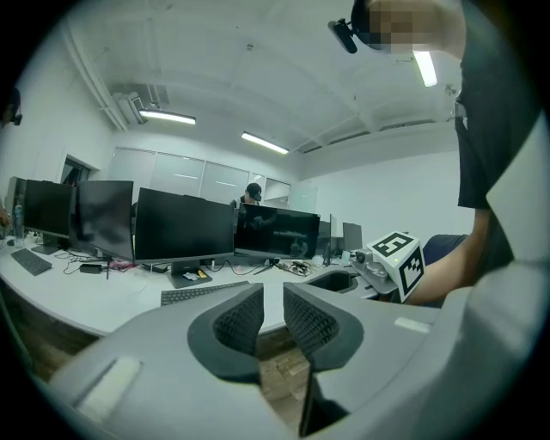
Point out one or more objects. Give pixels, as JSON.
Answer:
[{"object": "keyboard", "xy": [199, 293]}]

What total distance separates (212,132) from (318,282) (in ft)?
12.76

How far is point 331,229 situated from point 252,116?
3387 millimetres

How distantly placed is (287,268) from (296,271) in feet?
0.23

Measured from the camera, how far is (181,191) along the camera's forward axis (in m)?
2.59

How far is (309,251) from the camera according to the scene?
38.61 inches

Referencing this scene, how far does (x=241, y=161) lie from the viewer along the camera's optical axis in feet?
10.76

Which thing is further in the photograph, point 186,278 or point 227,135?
point 227,135

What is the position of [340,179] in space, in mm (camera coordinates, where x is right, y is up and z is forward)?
(1605, 979, 2912)

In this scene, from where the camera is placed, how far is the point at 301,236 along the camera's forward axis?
3.142ft

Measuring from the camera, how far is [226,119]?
113.62 inches

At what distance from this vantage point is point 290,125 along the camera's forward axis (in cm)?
276.6

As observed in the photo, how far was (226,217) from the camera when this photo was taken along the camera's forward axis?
784 mm

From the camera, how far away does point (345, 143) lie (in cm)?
289.1

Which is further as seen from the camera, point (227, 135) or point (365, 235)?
point (227, 135)

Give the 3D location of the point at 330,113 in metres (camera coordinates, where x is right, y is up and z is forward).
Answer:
(1.204, 2.305, 2.246)

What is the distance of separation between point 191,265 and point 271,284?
0.49 meters

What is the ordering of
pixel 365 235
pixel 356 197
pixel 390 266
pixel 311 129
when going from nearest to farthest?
1. pixel 390 266
2. pixel 365 235
3. pixel 356 197
4. pixel 311 129
